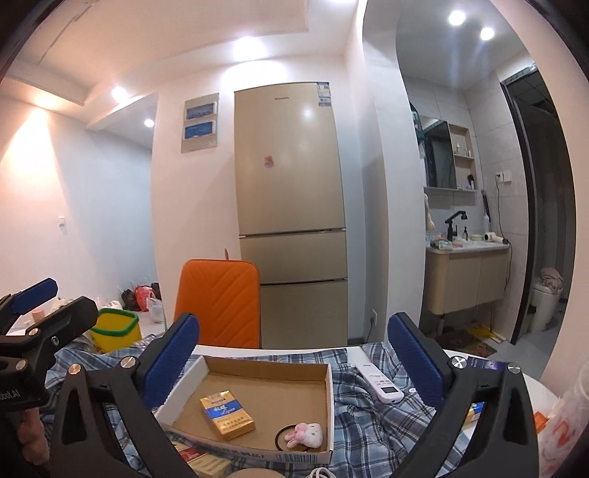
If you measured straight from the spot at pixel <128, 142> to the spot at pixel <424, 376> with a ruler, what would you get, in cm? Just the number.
377.2
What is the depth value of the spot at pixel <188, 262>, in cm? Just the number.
76.1
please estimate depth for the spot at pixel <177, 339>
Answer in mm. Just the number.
82
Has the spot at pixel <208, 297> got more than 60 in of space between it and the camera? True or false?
false
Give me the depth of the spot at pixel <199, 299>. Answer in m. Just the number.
0.712
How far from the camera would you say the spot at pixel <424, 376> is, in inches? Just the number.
2.5
